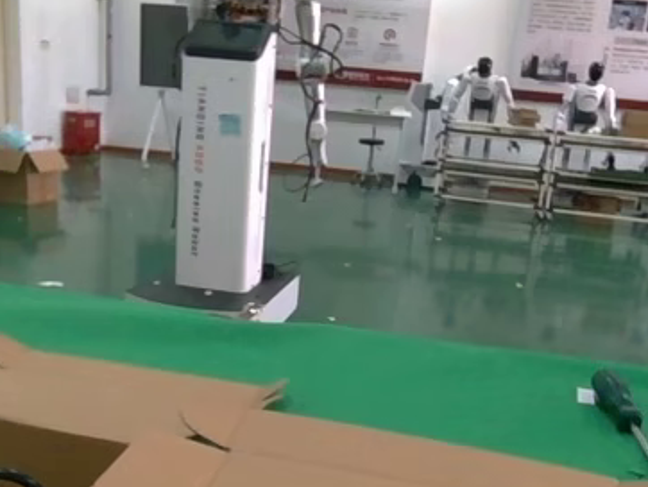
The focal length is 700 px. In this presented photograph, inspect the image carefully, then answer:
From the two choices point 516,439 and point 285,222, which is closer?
point 516,439

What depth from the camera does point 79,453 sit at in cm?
44.1

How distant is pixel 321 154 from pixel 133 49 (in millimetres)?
4878

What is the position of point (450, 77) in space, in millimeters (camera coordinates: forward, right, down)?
(6689, 1180, -1537)

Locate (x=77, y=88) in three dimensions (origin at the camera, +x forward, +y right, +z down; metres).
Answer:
(7.316, -2.500, -1.563)

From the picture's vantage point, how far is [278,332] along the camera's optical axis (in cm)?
78.8

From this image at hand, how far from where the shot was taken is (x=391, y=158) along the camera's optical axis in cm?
689.6

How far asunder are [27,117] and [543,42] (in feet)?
15.927

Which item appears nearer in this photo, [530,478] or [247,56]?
[530,478]

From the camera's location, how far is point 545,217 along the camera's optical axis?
6.129 metres

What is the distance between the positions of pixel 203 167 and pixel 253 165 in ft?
0.603

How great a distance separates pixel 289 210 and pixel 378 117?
170.1cm

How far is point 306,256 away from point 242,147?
1866 mm

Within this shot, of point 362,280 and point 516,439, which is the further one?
point 362,280

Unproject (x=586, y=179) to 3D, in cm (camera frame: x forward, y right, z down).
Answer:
(602.0, 224.3, -54.0)

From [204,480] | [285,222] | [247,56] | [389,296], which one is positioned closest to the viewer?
[204,480]

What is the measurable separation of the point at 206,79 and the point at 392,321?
147.8 cm

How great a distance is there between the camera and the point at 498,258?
4718 millimetres

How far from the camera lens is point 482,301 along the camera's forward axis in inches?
149.70

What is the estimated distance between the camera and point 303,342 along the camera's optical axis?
2.504 feet

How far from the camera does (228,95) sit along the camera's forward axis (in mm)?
2531

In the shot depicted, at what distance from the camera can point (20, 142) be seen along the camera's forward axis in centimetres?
543.0

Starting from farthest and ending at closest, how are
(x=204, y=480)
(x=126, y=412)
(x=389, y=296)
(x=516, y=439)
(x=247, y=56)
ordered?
1. (x=389, y=296)
2. (x=247, y=56)
3. (x=516, y=439)
4. (x=126, y=412)
5. (x=204, y=480)
